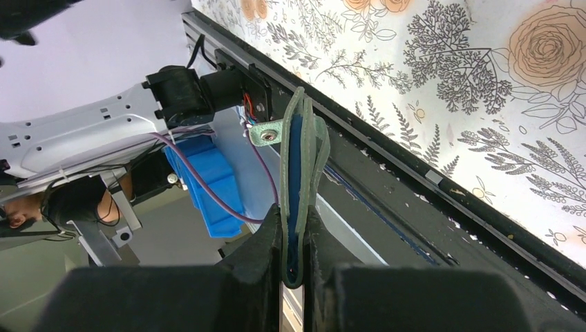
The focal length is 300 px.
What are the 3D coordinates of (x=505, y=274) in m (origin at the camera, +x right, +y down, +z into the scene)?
(0.159, 0.080, 0.225)

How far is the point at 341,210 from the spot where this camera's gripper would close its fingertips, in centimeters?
25.5

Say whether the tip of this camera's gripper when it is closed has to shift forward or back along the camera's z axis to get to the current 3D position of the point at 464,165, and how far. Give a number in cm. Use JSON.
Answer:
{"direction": "forward", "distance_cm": 7.0}

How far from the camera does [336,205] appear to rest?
15.77 inches

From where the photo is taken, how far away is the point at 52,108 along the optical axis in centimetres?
64.0

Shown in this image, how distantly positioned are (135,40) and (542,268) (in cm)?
78.3

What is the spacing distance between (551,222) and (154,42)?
30.36 inches

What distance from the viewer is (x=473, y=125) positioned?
0.20 meters

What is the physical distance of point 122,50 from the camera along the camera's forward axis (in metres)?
0.66

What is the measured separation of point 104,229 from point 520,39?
970 millimetres

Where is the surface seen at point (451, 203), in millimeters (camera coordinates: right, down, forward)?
(131, 29, 251)

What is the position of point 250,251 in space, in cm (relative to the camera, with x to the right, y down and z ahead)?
(-1.3, 2.3, 8.5)

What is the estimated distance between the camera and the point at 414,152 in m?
0.26

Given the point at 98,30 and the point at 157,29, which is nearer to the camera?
the point at 98,30

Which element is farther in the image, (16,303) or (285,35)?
(16,303)

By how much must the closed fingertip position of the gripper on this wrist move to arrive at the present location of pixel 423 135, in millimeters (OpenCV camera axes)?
(104, -45, 92)

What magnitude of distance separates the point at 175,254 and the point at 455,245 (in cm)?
253.5

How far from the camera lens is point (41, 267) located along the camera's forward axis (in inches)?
105.02

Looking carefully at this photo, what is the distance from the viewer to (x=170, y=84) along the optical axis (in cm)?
43.5

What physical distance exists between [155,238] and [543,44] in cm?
281.0

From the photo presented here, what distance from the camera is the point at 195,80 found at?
1.506ft

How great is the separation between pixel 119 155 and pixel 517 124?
2.738 ft

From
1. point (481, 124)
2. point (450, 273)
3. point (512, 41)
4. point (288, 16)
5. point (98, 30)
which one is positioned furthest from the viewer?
point (98, 30)

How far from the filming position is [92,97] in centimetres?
67.4

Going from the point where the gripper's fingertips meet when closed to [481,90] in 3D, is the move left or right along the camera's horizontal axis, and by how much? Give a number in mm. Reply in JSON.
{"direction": "right", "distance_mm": 119}

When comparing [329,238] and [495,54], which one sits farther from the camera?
[495,54]

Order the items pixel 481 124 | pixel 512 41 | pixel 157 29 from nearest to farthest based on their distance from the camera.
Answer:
pixel 512 41
pixel 481 124
pixel 157 29
